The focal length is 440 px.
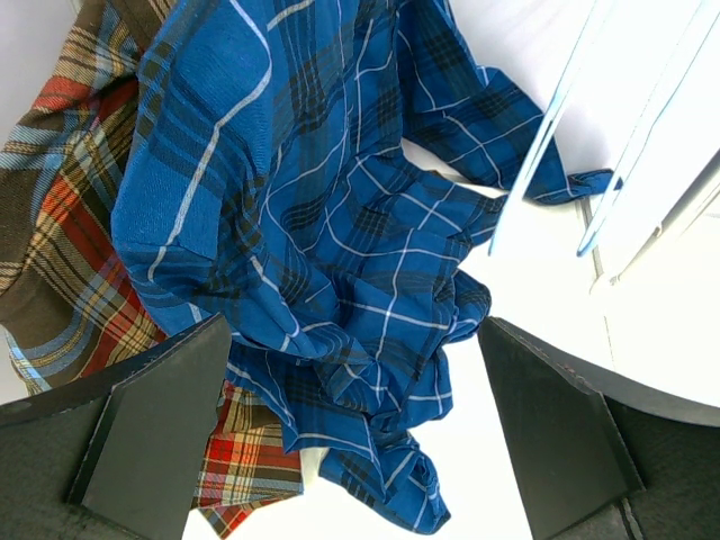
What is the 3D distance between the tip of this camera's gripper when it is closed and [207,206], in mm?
117

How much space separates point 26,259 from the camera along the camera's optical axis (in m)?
0.202

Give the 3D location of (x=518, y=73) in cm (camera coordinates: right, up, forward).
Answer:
(19.5, 25.0, 54.3)

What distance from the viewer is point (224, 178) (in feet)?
0.751

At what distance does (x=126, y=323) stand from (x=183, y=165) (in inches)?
5.33

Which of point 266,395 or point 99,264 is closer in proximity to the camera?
point 99,264

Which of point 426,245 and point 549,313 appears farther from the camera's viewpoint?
point 549,313

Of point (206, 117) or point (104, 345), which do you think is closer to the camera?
point (206, 117)

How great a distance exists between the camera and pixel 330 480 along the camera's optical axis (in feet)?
1.424

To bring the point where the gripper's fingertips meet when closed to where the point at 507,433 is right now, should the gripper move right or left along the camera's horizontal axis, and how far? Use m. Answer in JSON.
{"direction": "right", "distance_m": 0.044}

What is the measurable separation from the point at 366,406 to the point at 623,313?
1.127 ft

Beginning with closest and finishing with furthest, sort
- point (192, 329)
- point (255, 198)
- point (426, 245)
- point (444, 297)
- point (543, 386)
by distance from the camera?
1. point (543, 386)
2. point (192, 329)
3. point (255, 198)
4. point (444, 297)
5. point (426, 245)

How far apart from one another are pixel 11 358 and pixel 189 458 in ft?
0.654

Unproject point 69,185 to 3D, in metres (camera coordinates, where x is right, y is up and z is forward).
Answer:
(-0.143, 0.044, 0.213)

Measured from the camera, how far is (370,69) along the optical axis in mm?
467

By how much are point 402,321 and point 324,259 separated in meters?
0.127

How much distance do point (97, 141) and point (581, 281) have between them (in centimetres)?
55.9

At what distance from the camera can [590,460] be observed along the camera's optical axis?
81 mm

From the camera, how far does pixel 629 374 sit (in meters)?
0.488

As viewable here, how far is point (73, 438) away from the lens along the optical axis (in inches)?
2.69

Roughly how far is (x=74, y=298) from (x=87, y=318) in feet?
0.060

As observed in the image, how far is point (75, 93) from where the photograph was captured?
19.9cm

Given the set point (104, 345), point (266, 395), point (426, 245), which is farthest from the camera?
point (426, 245)

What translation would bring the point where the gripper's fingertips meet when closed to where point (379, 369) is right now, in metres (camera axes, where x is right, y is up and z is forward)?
(0.021, -0.082, 0.318)

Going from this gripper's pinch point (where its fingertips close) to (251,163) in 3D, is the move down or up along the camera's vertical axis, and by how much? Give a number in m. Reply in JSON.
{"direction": "up", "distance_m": 0.079}

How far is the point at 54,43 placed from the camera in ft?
1.219

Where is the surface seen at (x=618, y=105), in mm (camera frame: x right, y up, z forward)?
(329, 217, 557)
